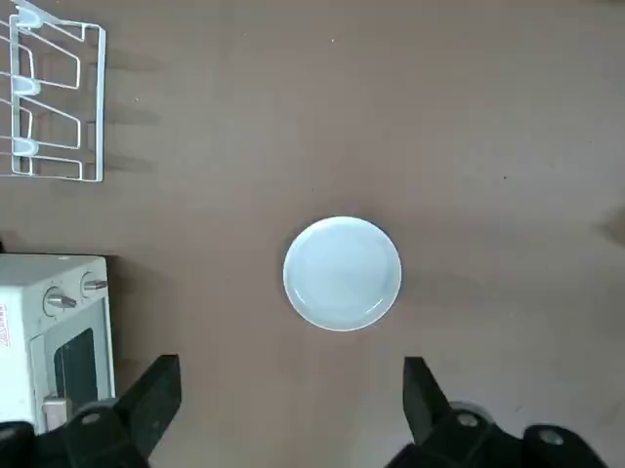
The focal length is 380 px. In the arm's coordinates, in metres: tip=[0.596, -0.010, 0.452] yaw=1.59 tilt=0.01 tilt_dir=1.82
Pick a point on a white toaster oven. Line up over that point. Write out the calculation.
White toaster oven: at (55, 319)
Spot straight below the gripper: (311, 236)
Error right in the picture ≈ -0.316 m
Error up in the picture ≈ -0.084 m
Picture right, in the arm's axes = (cos(yaw), sin(yaw)) = (cos(1.59), sin(1.59)) = (-0.019, 1.000)
Picture up, in the arm's axes = (-sin(yaw), cos(yaw)) = (-1.000, -0.019)
Move = error right · picture right + error up · picture up = -0.316 · (-0.019, 1.000) + (-0.084) · (-1.000, -0.019) = (0.090, -0.314) m
New position = tip + move = (0.596, -0.010) + (0.090, -0.314) = (0.686, -0.324) m
Distance to move = √(0.090² + (-0.314)²) = 0.327 m
Already lined up (within 0.02 m)? 0.327 ≥ 0.02, so no
